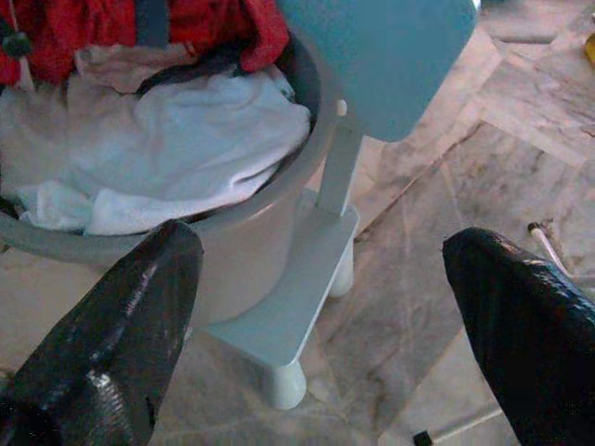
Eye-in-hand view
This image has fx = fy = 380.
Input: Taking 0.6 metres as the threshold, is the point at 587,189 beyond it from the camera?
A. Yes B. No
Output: A.
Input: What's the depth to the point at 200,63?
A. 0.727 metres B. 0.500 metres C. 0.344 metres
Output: C.
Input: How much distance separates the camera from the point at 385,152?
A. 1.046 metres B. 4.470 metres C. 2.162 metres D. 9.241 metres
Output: A.
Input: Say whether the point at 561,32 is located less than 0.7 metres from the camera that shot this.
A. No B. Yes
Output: A.
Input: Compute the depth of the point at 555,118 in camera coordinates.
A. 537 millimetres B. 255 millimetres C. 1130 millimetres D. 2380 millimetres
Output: C.
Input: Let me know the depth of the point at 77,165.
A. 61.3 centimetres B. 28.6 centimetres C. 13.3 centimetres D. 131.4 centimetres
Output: B.
